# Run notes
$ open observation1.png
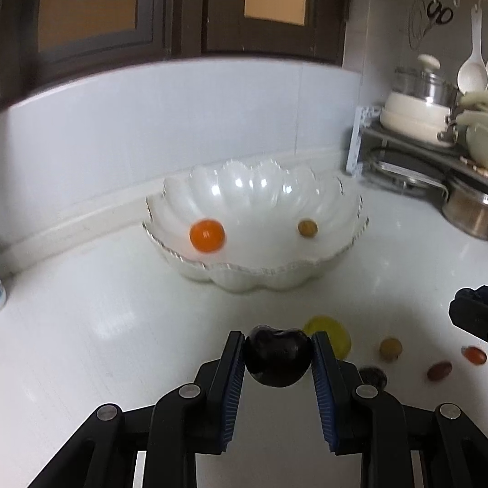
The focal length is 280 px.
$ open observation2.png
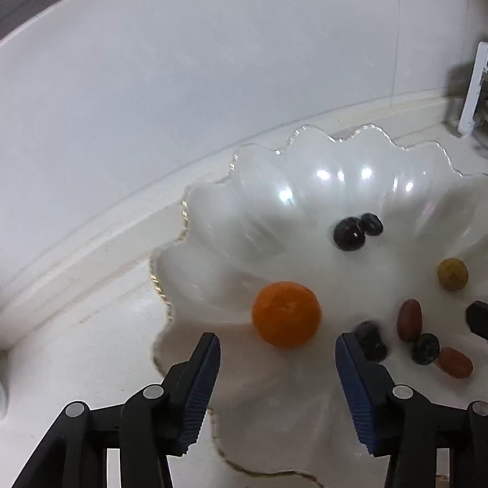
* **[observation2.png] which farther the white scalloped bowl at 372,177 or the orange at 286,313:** white scalloped bowl
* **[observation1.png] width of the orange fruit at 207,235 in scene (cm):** 4.6
